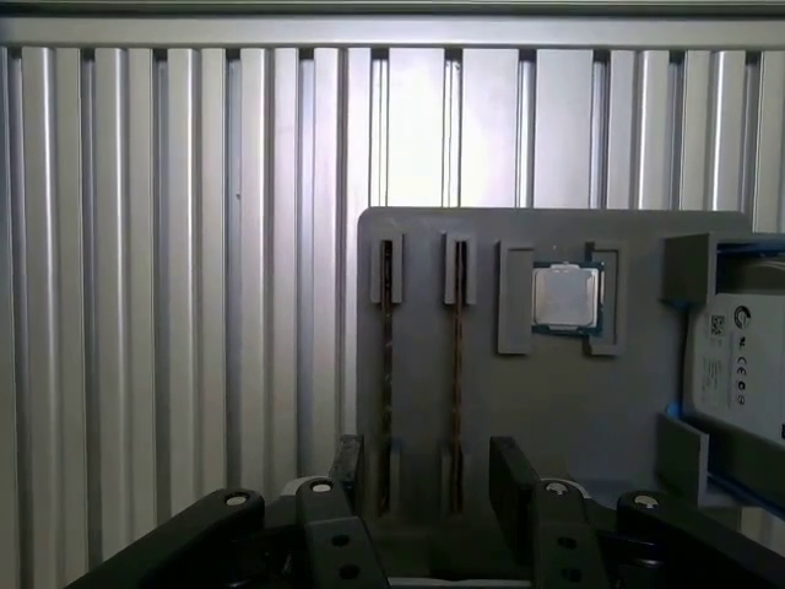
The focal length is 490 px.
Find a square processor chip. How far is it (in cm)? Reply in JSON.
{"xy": [568, 288], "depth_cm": 24.5}
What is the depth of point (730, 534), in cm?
9.1
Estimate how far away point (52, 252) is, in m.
0.264
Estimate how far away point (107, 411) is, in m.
0.267
